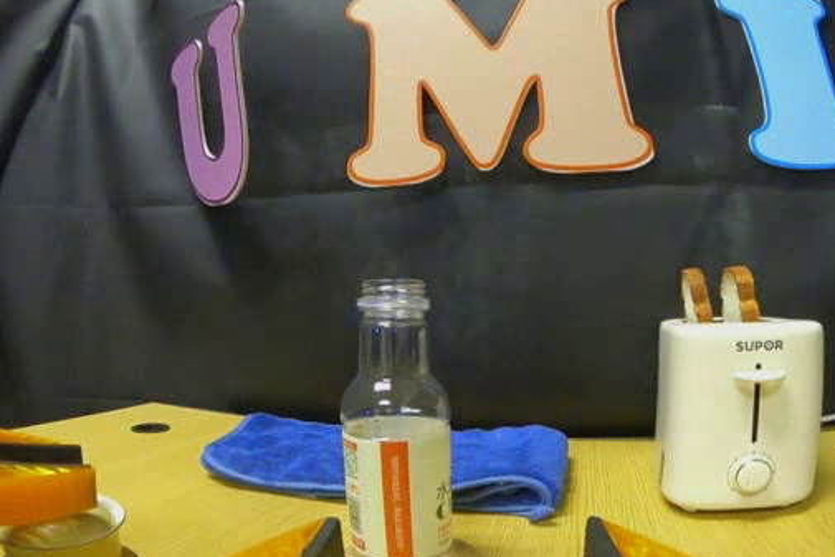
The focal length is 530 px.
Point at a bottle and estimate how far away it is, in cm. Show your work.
Location: (399, 471)
Edges: (342, 439), (448, 435)
Size in pixels = sqrt((448 - 342)^2 + (439 - 435)^2) = 106 px
Physical size: about 5.4 cm
Depth = focal length * physical size / size in pixels = 530 * 5.4 / 106 = 27.0 cm
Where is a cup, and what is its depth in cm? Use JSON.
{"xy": [68, 549], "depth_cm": 17.1}
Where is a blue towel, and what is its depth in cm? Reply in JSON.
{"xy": [281, 455], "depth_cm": 44.7}
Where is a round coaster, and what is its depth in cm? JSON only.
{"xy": [465, 554], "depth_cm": 29.9}
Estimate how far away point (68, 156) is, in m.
0.754
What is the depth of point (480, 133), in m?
0.581
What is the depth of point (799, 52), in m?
0.472
